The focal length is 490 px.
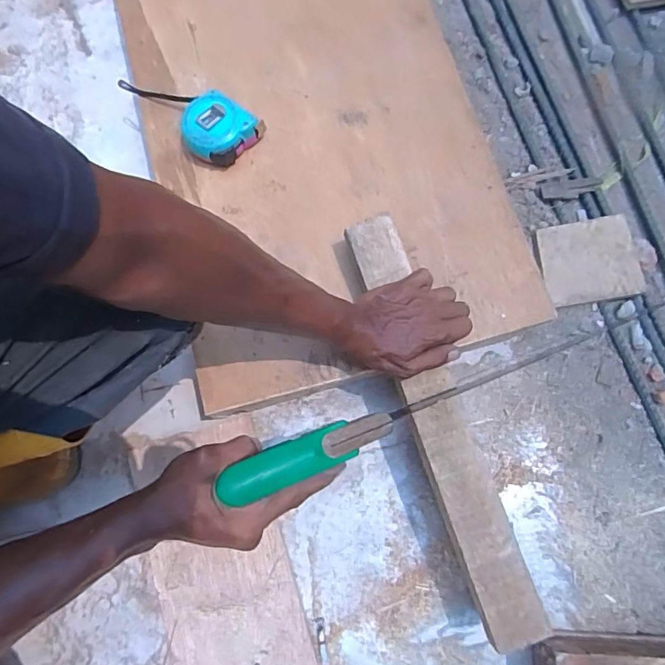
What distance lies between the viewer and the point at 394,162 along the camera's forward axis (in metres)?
0.613

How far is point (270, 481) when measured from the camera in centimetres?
35.7

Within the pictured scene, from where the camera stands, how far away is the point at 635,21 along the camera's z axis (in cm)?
75.4

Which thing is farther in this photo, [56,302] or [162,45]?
[162,45]

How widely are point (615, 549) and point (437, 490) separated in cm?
24.4

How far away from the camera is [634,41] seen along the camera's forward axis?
744mm

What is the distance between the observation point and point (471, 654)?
1.729ft

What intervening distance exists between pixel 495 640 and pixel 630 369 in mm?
355

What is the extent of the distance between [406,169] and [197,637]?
587 mm

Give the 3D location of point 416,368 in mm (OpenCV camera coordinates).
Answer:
(83, 36, 485)

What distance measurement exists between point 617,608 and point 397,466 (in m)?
0.281

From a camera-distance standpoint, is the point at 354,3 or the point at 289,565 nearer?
the point at 289,565

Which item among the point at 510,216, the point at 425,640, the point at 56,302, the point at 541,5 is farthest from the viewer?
the point at 541,5

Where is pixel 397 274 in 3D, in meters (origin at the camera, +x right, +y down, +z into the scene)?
(0.070, -0.061, 0.529)

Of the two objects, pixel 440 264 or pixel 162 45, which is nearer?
pixel 440 264

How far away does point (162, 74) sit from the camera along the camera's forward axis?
0.651 m

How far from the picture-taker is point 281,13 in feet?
2.200

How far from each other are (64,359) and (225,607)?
332mm

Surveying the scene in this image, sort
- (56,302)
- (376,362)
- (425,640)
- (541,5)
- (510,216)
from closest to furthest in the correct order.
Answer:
(56,302) → (376,362) → (425,640) → (510,216) → (541,5)

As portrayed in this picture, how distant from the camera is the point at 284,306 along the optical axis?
38.5 centimetres

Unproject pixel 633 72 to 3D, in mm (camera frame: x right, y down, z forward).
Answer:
(439, -379, 731)

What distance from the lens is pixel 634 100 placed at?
716 millimetres

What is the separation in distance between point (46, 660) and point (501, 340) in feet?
2.090
